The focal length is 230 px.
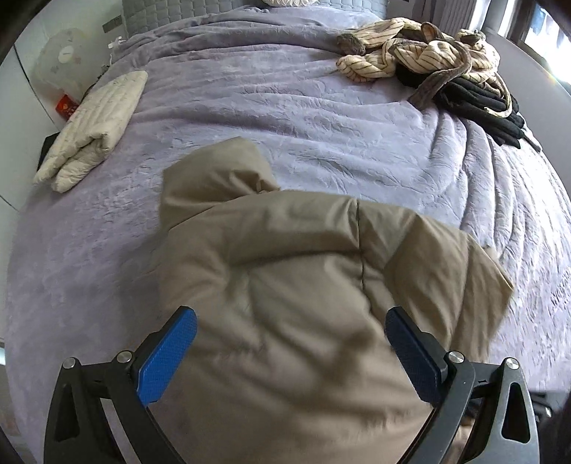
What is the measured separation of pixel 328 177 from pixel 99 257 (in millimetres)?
370

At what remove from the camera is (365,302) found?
12.6 centimetres

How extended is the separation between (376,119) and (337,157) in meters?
0.154

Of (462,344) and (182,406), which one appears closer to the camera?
(462,344)

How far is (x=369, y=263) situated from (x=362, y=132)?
0.318 m

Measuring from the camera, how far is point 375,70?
420 millimetres

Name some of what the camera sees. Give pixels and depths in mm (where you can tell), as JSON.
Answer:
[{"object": "white fan", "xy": [62, 63]}, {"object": "lilac bedspread", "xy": [289, 112], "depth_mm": 387}, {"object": "folded cream quilted garment", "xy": [96, 126]}, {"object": "tan puffer jacket", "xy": [289, 270], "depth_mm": 136}]

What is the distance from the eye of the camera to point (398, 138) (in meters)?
0.360

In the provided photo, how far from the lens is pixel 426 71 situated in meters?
0.370

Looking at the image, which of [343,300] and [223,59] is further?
[223,59]

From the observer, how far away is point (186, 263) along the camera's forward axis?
0.145 meters

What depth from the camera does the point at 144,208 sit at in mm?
303

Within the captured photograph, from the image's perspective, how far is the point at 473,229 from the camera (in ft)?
0.875

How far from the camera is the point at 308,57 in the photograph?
0.552 meters

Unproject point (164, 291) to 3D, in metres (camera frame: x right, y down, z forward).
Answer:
(-0.087, 0.041, 0.144)

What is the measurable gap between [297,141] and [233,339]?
12.49 inches

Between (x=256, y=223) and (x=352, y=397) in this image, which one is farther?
(x=256, y=223)

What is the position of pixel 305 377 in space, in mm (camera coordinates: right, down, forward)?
(10, 77, 105)
